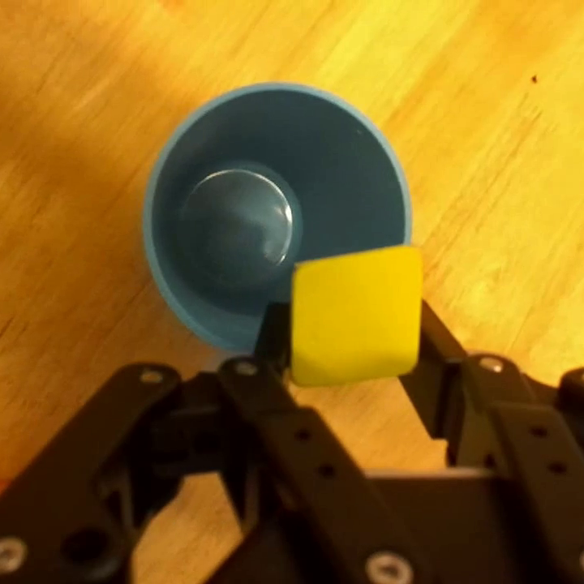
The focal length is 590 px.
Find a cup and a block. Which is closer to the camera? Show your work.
Cup: pixel (350, 153), depth ≈ 18.1 cm
Block: pixel (358, 315), depth ≈ 13.7 cm
Compare the depths: 13.7 < 18.1
Closer to the camera: block
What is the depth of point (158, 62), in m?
0.243
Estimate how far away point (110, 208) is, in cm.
24.4
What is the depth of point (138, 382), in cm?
11.7
